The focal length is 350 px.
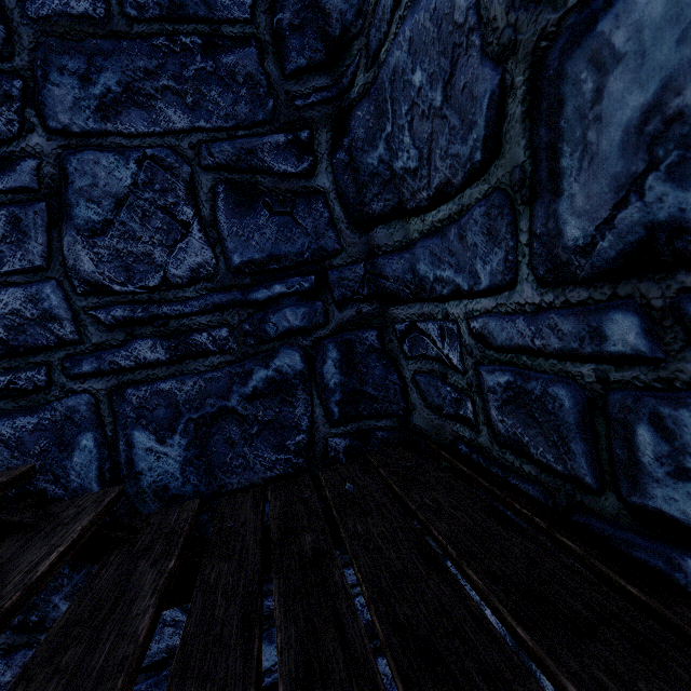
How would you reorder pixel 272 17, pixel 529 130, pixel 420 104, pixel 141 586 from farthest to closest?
1. pixel 272 17
2. pixel 420 104
3. pixel 141 586
4. pixel 529 130

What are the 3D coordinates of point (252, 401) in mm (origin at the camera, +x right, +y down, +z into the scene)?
(-570, 339, 2107)

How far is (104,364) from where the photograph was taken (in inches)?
75.9

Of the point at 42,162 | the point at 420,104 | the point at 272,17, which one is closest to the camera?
the point at 420,104

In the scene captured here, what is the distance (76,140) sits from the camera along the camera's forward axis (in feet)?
6.13

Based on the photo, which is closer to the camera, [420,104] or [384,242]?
[420,104]

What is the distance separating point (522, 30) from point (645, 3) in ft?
1.11

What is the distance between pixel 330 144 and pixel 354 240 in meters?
0.59

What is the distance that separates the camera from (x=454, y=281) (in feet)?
4.99

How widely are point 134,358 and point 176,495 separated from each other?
32.7 inches

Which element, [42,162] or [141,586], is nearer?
[141,586]

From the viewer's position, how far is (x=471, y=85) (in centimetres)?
115

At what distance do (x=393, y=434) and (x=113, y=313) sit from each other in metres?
1.80

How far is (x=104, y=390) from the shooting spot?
1931mm

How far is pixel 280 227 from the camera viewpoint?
2113 mm

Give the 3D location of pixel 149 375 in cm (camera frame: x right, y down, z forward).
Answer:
(-112, 17, 198)

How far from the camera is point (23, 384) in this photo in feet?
6.06

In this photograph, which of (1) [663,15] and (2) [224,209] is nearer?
(1) [663,15]

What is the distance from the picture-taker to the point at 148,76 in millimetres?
1935

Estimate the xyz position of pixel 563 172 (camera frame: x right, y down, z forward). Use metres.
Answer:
(0.57, -0.45, 0.91)

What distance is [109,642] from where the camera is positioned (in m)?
1.00

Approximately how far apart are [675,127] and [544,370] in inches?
26.9

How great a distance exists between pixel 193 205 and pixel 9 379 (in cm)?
135
